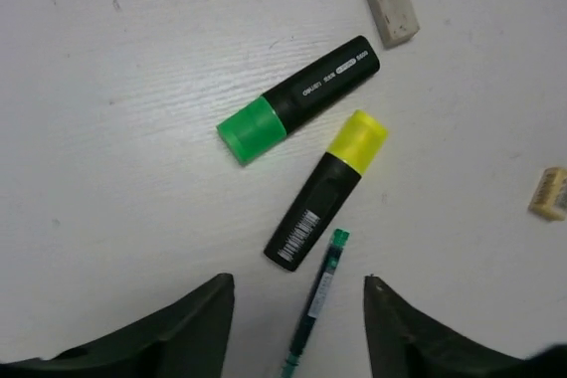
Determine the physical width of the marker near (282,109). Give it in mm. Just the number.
26
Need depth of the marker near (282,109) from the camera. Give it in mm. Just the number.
222
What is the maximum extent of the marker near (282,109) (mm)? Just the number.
104
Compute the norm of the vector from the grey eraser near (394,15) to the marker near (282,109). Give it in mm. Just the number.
91
